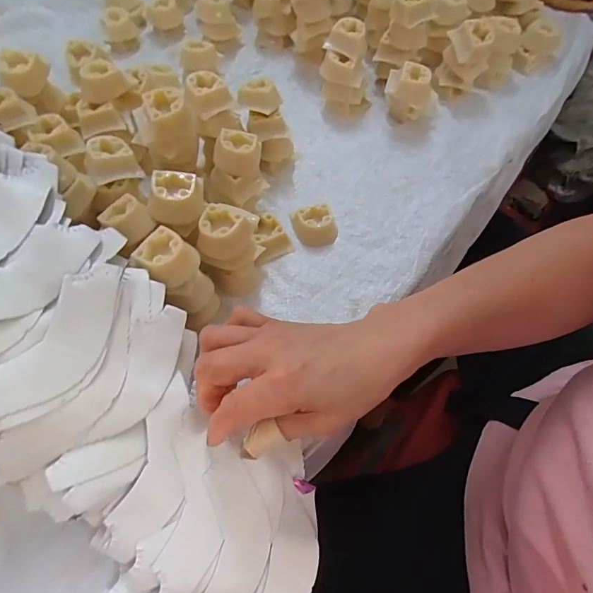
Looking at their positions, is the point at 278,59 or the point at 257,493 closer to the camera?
the point at 257,493

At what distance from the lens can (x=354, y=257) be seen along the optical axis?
1.204ft

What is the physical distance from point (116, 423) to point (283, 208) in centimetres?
25.0

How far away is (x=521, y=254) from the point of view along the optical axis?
28.4 cm

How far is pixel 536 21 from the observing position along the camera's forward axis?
21.64 inches

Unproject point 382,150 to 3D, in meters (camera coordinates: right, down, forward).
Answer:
(0.090, -0.147, 0.442)

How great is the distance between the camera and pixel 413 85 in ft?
1.404

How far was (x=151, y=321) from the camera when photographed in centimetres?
25.7

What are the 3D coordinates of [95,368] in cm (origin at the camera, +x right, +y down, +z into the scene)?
(-12.0, 4.4, 23.8)

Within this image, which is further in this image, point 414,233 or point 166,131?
point 414,233

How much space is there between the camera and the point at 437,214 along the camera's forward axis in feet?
1.287

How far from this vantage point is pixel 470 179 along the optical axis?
42.1cm

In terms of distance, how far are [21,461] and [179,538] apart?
0.333 feet

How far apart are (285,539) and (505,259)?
24.3cm

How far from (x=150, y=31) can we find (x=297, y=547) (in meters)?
0.622

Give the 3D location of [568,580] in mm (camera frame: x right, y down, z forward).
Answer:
(167, 173, 218)

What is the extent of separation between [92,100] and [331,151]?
22.6 centimetres

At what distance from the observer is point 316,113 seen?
0.477 metres

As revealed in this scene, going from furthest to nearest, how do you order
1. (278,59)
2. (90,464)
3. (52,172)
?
(278,59) > (52,172) > (90,464)

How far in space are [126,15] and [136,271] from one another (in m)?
0.428

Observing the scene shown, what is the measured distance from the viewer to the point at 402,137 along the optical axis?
18.20 inches

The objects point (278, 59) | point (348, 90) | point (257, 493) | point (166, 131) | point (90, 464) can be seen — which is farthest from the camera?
point (278, 59)

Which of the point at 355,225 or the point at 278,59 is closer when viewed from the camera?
the point at 355,225
